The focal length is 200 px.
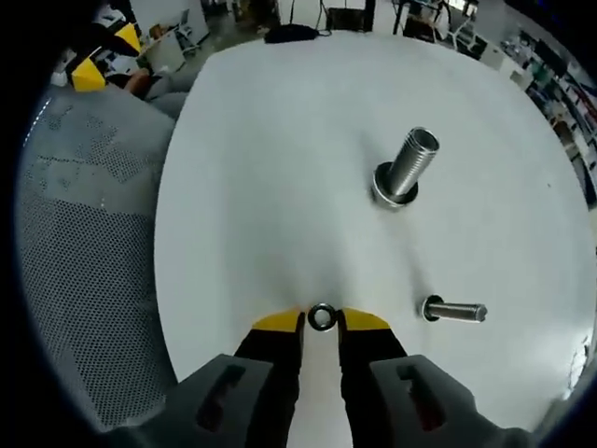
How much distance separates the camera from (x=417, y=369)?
45 mm

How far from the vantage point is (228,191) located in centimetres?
15.7

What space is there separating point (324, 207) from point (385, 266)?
6.3 centimetres

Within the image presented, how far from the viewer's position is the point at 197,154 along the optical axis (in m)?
0.17

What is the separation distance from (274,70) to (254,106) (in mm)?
96

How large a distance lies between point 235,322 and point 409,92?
320 mm

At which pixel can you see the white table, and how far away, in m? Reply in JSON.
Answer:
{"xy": [270, 168], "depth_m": 0.162}

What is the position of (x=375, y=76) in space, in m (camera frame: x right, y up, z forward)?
(0.090, 0.210, 0.211)

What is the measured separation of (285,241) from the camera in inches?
5.59

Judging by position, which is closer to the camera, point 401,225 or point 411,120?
point 401,225

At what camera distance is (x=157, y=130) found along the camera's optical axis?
18.6 cm

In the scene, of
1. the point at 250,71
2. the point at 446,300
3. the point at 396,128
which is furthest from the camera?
the point at 250,71

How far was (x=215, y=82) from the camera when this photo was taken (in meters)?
0.23

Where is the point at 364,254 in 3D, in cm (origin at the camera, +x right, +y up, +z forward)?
(3.8, -2.2, 13.7)

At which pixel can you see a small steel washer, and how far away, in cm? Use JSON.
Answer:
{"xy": [321, 316], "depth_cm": 12.2}

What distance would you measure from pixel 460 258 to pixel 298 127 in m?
0.19

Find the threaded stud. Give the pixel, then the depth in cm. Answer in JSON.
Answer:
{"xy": [406, 168], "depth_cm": 10.6}

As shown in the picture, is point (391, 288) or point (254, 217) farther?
point (254, 217)

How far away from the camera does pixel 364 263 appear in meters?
0.14

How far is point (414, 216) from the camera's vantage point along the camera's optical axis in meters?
0.14

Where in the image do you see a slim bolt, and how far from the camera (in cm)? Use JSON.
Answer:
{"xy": [455, 310], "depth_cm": 8.3}
